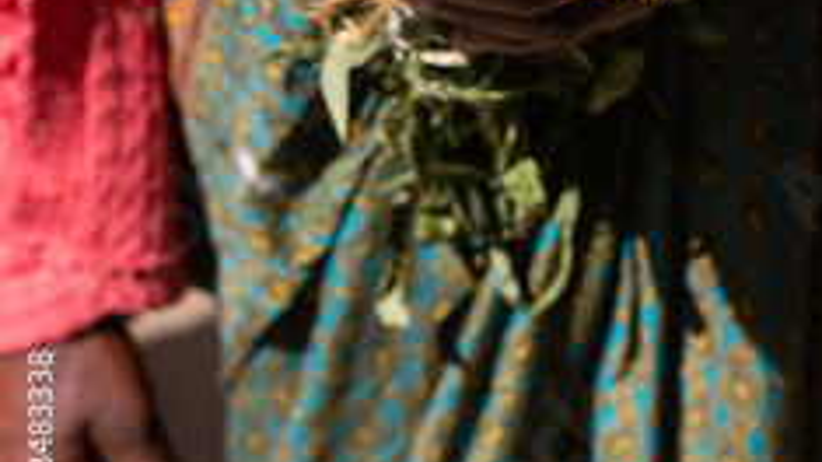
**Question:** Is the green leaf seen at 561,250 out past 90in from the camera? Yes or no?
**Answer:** no

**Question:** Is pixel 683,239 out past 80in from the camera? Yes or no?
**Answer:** no

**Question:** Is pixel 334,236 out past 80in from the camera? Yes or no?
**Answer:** no

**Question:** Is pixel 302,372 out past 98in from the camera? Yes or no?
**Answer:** no

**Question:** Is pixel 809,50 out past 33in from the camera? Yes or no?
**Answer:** yes

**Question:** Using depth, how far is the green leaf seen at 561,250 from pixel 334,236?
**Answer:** Roughly 80mm in a straight line.

